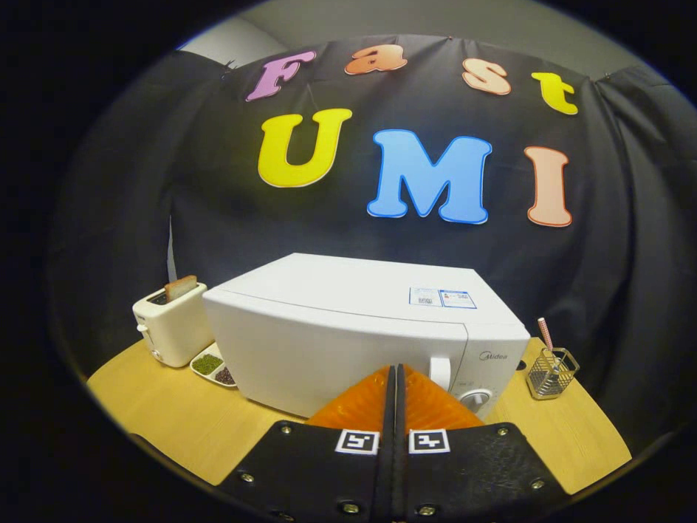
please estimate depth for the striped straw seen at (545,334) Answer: About 0.315 m from the camera.
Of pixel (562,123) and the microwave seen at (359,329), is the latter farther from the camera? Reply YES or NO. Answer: NO.
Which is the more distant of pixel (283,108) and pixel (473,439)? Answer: Pixel (283,108) sits farther back.
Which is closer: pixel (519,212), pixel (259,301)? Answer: Going with pixel (259,301).
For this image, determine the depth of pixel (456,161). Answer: The depth is 0.590 m.
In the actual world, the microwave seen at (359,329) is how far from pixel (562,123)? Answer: It comes to 0.977 m.
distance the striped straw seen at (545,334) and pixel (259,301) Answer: Roughly 0.472 m.
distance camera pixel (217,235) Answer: Its depth is about 0.832 m.
